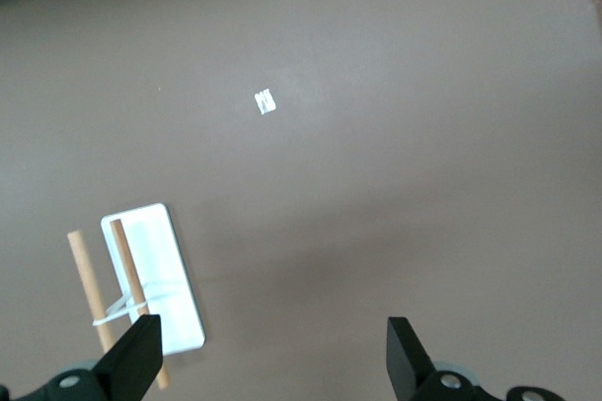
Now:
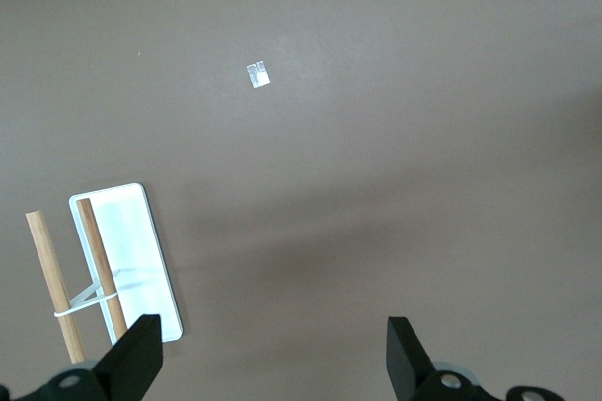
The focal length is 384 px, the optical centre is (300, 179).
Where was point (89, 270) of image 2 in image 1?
[119, 284]
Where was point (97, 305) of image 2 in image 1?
[127, 315]
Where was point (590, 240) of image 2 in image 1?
[585, 241]
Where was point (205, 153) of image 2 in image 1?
[221, 174]
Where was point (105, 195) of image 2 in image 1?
[133, 215]
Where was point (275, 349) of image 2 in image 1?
[291, 352]
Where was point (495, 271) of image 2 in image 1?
[495, 273]
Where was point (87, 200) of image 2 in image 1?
[118, 220]
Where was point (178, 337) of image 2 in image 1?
[201, 344]
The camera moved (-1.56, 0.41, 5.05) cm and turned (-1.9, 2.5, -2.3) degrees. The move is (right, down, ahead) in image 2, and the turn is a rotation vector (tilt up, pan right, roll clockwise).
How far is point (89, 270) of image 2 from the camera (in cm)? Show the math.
Same point in image 1: (119, 284)
Lens distortion: small
Without the rotation = (119, 284) rotated by (1.9, -2.5, 2.3) degrees = (96, 265)
Shift in x = 96 - 89 = 7 px, too small to triangulate
Estimated depth ≈ 54.8 cm
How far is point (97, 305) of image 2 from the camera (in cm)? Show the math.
Same point in image 1: (127, 315)
Lens distortion: small
Without the rotation = (127, 315) rotated by (1.9, -2.5, 2.3) degrees = (103, 296)
Shift in y = 296 - 305 = -9 px, too small to triangulate
Estimated depth ≈ 55.8 cm
